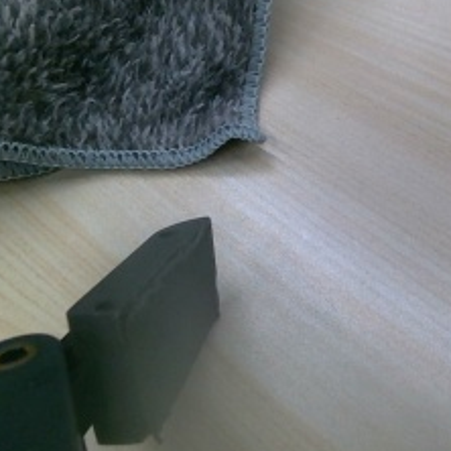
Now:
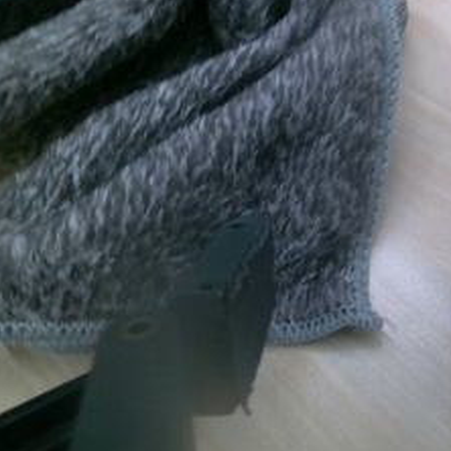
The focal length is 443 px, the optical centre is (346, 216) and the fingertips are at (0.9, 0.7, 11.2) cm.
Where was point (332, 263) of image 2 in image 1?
[220, 97]
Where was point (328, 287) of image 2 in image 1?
[215, 114]
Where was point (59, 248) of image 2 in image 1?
out of view
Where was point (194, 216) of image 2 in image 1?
[70, 39]
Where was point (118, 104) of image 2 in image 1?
out of view
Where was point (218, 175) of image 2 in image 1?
out of view
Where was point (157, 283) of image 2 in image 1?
[38, 106]
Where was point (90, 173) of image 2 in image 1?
out of view
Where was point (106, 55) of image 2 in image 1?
out of view
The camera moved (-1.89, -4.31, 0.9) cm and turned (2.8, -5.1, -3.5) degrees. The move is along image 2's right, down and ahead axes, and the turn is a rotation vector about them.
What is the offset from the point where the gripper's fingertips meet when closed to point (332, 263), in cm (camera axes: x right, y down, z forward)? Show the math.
Same point in image 1: (220, 97)
Lens distortion: small
Corrected for the turn = (220, 97) rotated by (-2.8, 5.1, 3.5) degrees = (269, 116)
Parallax in y = 116 - 263 = -147 px
Pixels from centre = 116 - 216 = -100 px
Depth = (focal length * move down - pixels from centre * move ahead) / parallax = (443 * (-4.31) - (-100) * 0.9) / (-147) = (-1909.33 - (-90)) / (-147) = -1819.33 / (-147) = 12.4 cm
Right of the camera = (x - centre x) * depth / focal length = (332 - 346) * 12.4 / 443 = -0.4 cm
Down from the camera = (y - centre y) * depth / focal length = (263 - 216) * 12.4 / 443 = 1.3 cm
Offset = (right, down, depth) - fingertips = (-0.4, 1.3, 12.4) - (0.9, 0.7, 11.2) = (-1.3, 0.6, 1.2) cm
Between the fingers? maybe
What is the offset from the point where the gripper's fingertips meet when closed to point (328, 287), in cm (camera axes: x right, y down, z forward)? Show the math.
Same point in image 1: (215, 114)
Lens distortion: small
Corrected for the turn = (215, 114) rotated by (-2.8, 5.1, 3.5) degrees = (264, 132)
Parallax in y = 132 - 287 = -155 px
Pixels from centre = 132 - 216 = -84 px
Depth = (focal length * move down - pixels from centre * move ahead) / parallax = (443 * (-4.31) - (-84) * 0.9) / (-155) = (-1909.33 - (-75.6)) / (-155) = -1833.73 / (-155) = 11.8 cm
Right of the camera = (x - centre x) * depth / focal length = (328 - 346) * 11.8 / 443 = -0.5 cm
Down from the camera = (y - centre y) * depth / focal length = (287 - 216) * 11.8 / 443 = 1.9 cm
Offset = (right, down, depth) - fingertips = (-0.5, 1.9, 11.8) - (0.9, 0.7, 11.2) = (-1.4, 1.2, 0.6) cm
Between the fingers? maybe
